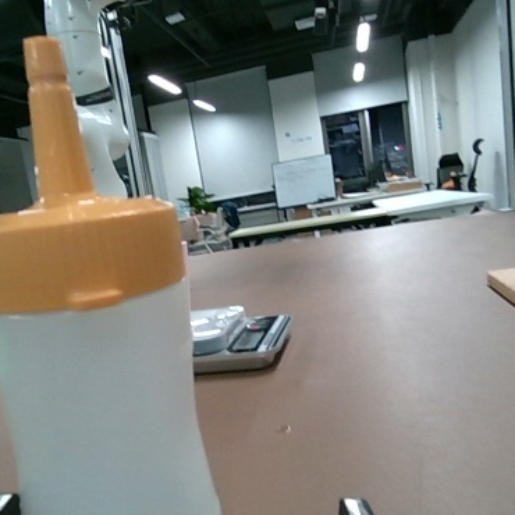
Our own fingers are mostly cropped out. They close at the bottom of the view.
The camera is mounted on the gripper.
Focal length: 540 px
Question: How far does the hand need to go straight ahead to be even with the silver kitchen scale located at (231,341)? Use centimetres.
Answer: 37.4

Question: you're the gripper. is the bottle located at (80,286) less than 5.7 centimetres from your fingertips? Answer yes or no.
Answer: no

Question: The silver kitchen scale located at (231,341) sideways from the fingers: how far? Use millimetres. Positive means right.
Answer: +25

